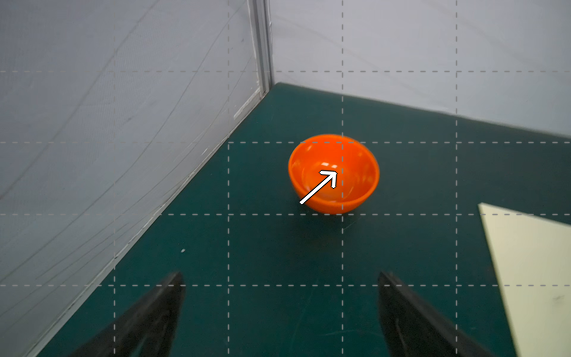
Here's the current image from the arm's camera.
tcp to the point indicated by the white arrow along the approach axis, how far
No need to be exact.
20 cm.

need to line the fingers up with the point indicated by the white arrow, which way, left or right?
Right.

